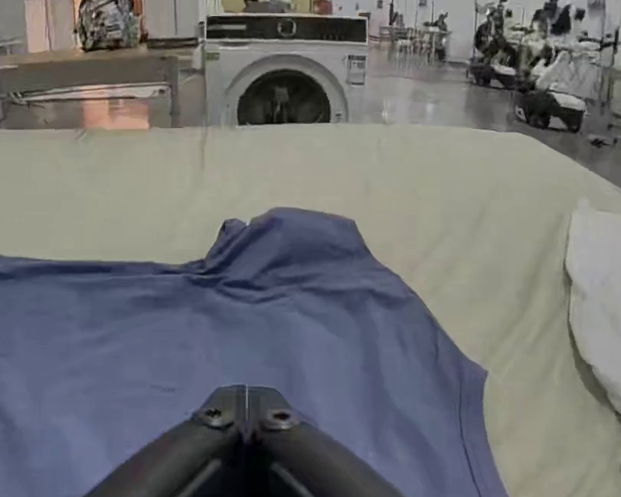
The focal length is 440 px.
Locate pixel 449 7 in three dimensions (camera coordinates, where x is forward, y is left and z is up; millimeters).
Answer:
(6551, -2549, 4050)

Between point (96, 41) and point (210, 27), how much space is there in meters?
0.418

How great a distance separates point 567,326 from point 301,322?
0.275 m

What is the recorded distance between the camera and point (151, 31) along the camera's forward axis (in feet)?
18.159

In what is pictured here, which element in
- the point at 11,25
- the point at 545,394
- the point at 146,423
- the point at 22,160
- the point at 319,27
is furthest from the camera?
the point at 11,25

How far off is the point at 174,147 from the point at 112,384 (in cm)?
61.0

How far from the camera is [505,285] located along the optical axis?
1.526 ft

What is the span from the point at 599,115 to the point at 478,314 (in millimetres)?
5680

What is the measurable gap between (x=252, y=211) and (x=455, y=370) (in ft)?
1.154

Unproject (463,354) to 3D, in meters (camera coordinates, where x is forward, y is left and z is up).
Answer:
(0.355, -0.132, -0.092)

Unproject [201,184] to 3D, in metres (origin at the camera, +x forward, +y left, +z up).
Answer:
(0.666, 0.171, 0.100)

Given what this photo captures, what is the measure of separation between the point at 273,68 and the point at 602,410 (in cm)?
142.4

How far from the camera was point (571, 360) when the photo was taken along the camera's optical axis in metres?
0.361

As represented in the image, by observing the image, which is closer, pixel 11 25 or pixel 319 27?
pixel 319 27

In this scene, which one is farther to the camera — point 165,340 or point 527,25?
point 527,25

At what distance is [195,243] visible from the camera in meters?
0.511

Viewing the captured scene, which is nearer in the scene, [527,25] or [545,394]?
[545,394]

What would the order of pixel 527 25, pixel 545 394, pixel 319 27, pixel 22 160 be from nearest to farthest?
pixel 545 394, pixel 22 160, pixel 319 27, pixel 527 25

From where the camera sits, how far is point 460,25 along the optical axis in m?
6.616

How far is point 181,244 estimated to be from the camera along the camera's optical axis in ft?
1.660

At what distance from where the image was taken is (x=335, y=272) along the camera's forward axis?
0.467 meters

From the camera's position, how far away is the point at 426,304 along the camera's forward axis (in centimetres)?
43.5

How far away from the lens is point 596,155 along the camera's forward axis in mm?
3287
